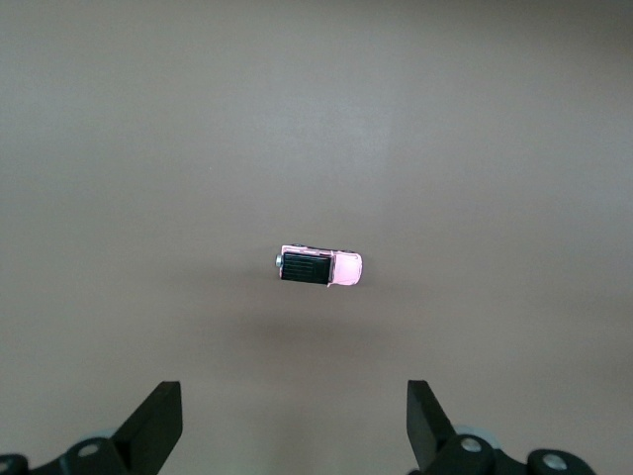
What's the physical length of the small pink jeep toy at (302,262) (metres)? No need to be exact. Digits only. 0.13
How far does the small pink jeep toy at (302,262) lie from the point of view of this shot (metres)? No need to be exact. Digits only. 0.57
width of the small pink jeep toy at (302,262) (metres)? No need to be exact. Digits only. 0.05
